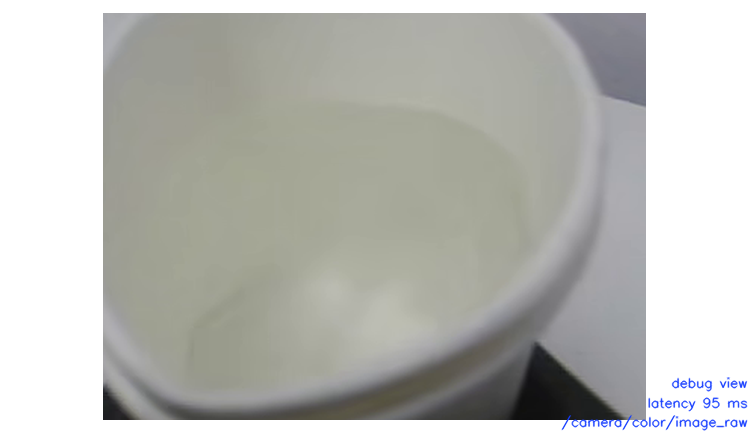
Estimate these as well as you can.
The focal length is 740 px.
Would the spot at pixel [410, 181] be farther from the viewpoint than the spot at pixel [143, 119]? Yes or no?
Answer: yes
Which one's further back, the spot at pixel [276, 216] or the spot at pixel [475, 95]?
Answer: the spot at pixel [276, 216]
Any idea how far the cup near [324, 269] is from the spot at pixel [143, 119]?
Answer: 53 mm
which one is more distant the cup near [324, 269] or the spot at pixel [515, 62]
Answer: the cup near [324, 269]
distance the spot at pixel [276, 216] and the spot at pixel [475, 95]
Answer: 44 mm
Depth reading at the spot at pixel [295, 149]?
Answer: 125 mm
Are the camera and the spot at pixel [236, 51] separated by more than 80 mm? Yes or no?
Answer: yes
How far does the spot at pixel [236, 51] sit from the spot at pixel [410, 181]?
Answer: 37 mm
